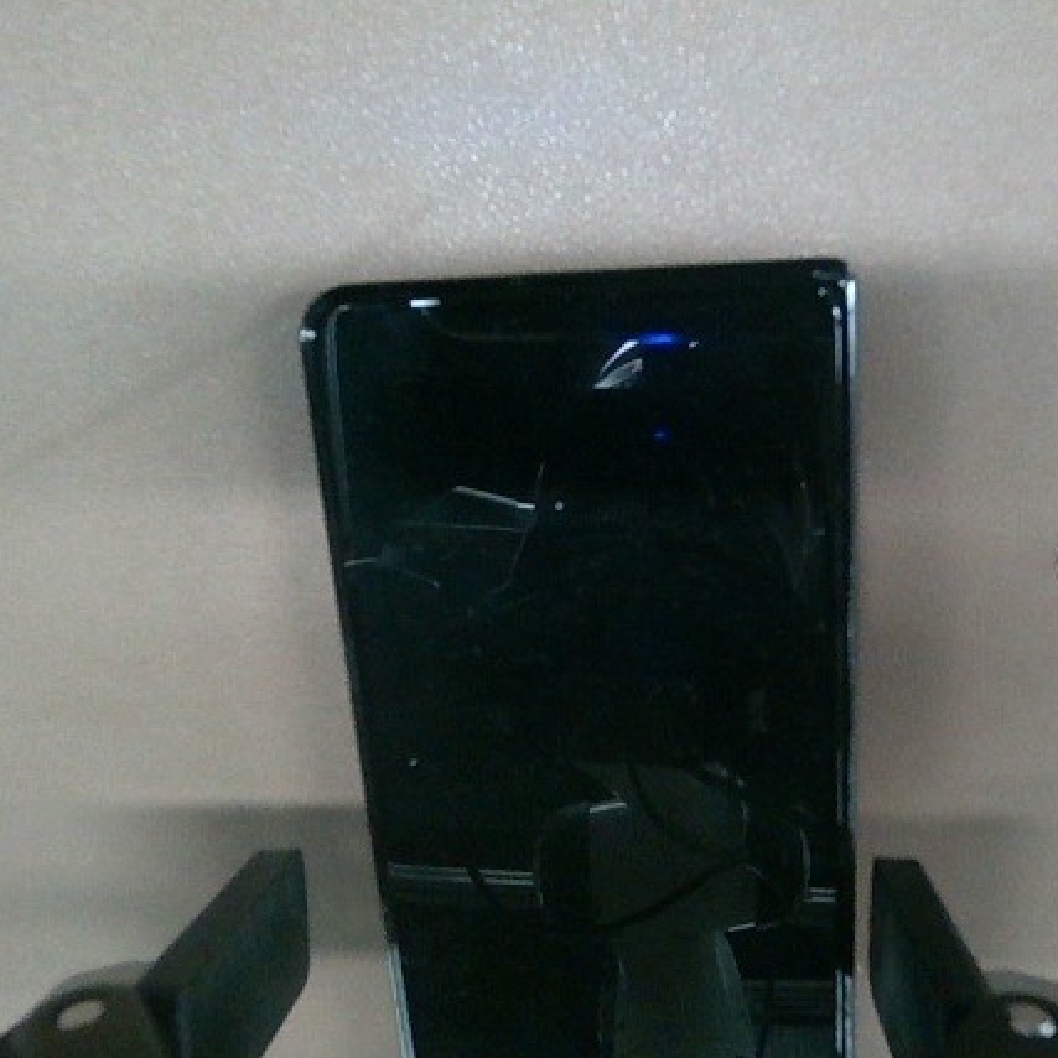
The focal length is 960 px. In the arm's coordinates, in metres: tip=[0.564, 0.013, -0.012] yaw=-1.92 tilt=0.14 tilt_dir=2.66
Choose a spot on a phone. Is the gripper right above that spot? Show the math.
Phone: at (585, 472)
Spot straight below the gripper: (597, 880)
Gap right in the image: about 0.001 m
Gap up in the image: about 0.076 m
Image right, in the arm's axes = (cos(yaw), sin(yaw)) = (cos(-1.92), sin(-1.92)) = (-0.342, -0.940)
Image up, in the arm's axes = (-sin(yaw), cos(yaw)) = (0.940, -0.342)
Move = gap right * image right + gap up * image up = 0.001 * (-0.342, -0.940) + 0.076 * (0.940, -0.342) = (0.071, -0.027) m
Goal = tip + move = (0.564, 0.013) + (0.071, -0.027) = (0.635, -0.014) m
Length of the move = sqrt(0.071^2 + (-0.027)^2) = 0.076 m
Lined up (within 0.02 m)? 0.076 >= 0.02, so no
